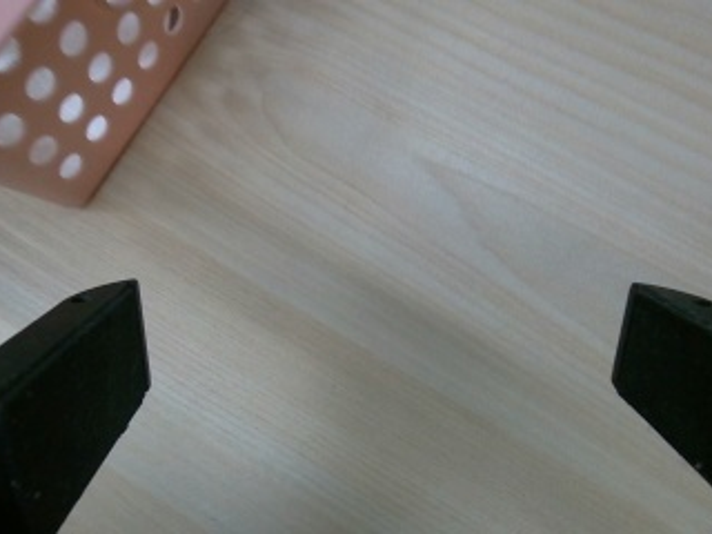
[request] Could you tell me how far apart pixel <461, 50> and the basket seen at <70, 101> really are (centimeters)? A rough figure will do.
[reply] roughly 14 cm
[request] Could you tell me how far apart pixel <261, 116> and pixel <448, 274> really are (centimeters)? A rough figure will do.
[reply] roughly 9 cm
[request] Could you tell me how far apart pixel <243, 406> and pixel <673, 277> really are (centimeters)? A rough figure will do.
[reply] roughly 16 cm
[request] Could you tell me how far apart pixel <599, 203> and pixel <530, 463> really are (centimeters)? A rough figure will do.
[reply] roughly 9 cm
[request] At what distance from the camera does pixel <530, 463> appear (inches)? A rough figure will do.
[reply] roughly 6 in
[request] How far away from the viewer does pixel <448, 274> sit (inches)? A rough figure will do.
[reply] roughly 7 in
